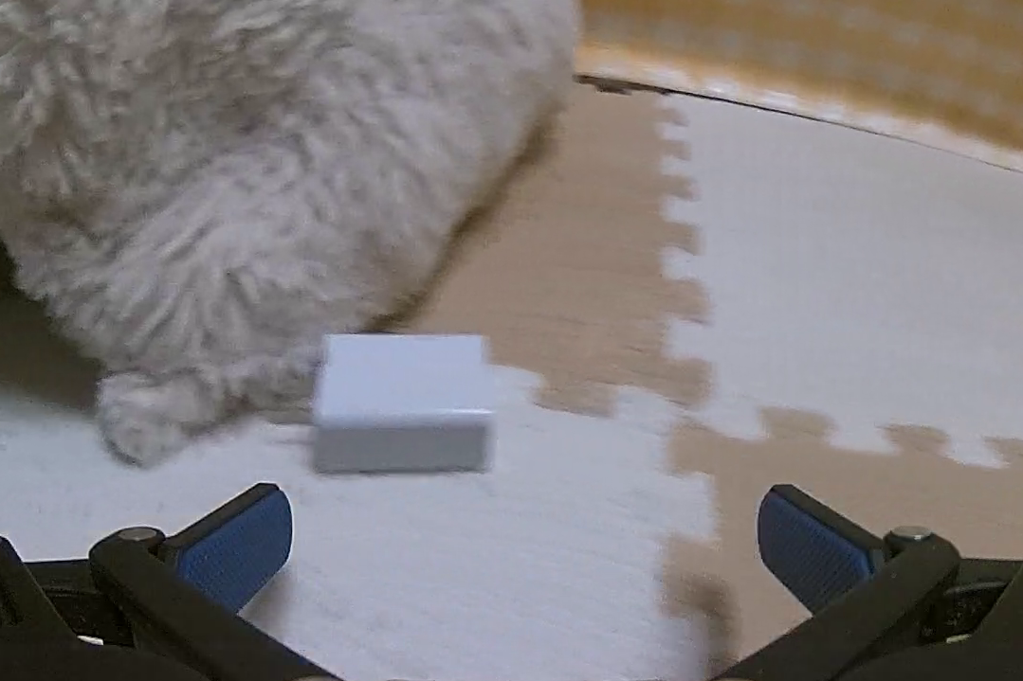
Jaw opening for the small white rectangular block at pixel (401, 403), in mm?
48 millimetres.
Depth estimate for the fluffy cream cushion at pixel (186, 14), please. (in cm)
14.7 centimetres.
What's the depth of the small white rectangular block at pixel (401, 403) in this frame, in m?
0.181 metres.
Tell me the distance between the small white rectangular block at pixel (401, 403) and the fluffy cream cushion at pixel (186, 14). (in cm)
11.4 centimetres.
